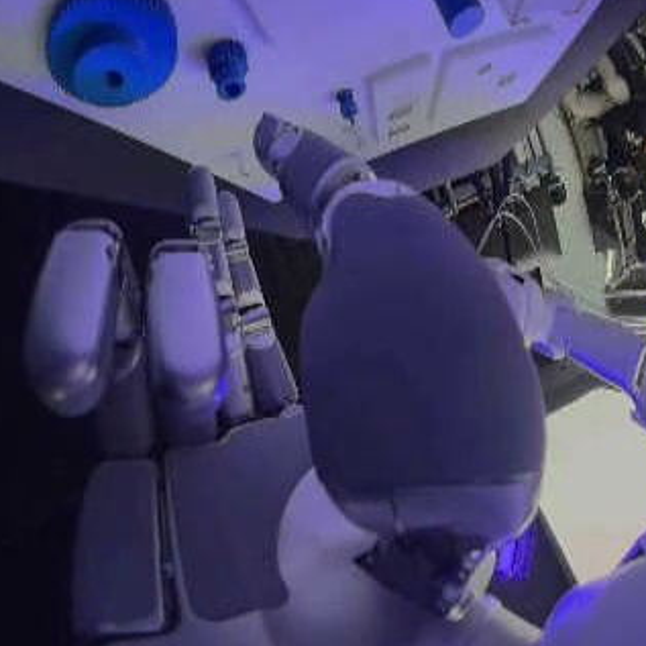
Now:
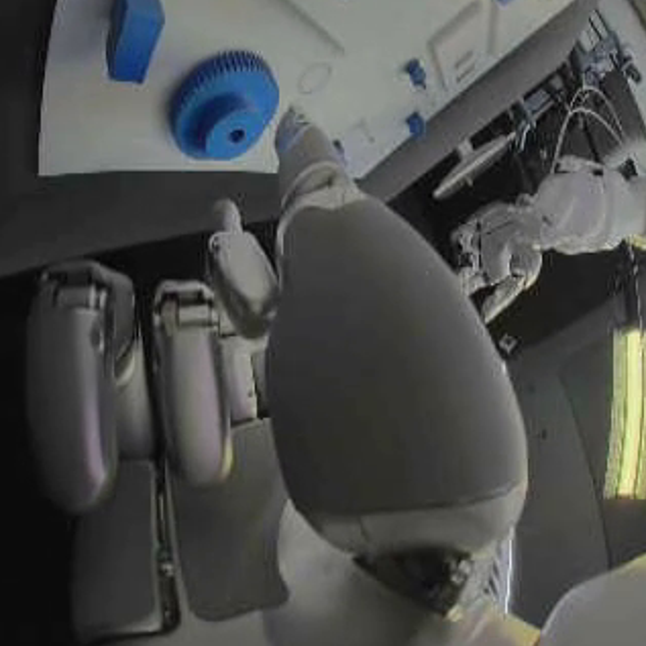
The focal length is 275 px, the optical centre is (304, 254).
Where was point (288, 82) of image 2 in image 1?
[191, 43]
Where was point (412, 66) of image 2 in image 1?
[345, 95]
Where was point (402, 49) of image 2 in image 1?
[336, 72]
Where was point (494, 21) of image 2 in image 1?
[439, 85]
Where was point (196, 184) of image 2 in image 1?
[77, 131]
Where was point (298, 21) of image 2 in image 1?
out of view
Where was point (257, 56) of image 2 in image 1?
out of view
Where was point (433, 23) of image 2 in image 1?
[374, 54]
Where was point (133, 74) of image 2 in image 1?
out of view
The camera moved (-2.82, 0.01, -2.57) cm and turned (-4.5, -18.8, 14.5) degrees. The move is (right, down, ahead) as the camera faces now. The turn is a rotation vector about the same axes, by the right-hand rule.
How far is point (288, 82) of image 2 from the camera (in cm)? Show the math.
Match in image 1: (191, 43)
Lens distortion: too large to triangulate
Estimated depth ≈ 15.7 cm
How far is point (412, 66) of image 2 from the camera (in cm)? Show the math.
Match in image 1: (345, 95)
Lens distortion: too large to triangulate
Estimated depth ≈ 20.0 cm
